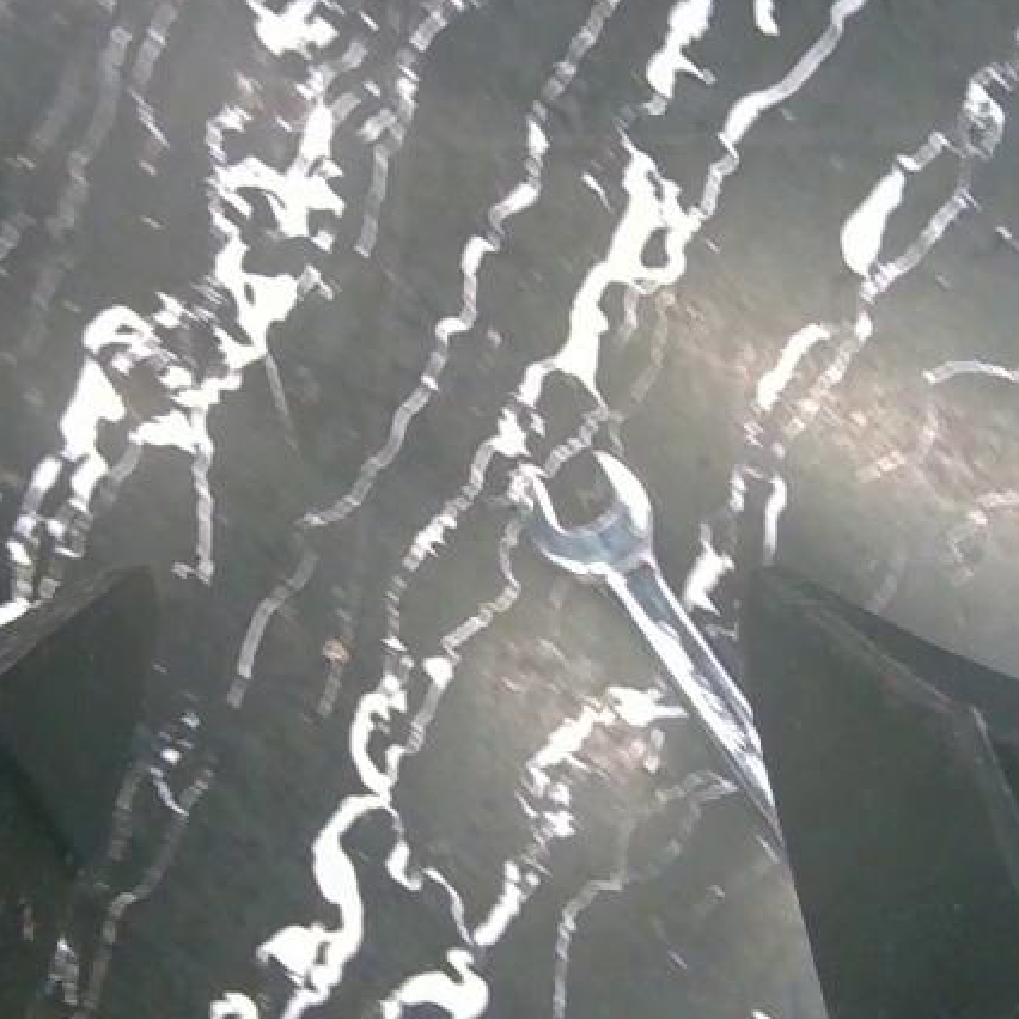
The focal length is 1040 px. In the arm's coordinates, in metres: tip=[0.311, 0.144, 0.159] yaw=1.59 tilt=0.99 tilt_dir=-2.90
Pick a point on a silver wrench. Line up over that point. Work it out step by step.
Silver wrench: at (601, 551)
Going straight down, the gripper lands at: (585, 557)
Offset right in the picture ≈ 0.005 m
Offset up in the picture ≈ 0.002 m
Picture right, in the arm's axes = (cos(yaw), sin(yaw)) = (cos(1.59), sin(1.59)) = (-0.019, 1.000)
Picture up, in the arm's axes = (-sin(yaw), cos(yaw)) = (-1.000, -0.019)
Move = offset right × picture right + offset up × picture up = 0.005 × (-0.019, 1.000) + 0.002 × (-1.000, -0.019) = (-0.002, 0.005) m
Target = tip + move = (0.311, 0.144) + (-0.002, 0.005) = (0.309, 0.149) m
Length of the move = √((-0.002)² + 0.005²) = 0.005 m
Lined up before the move (within 0.02 m)? 0.005 < 0.02, so yes
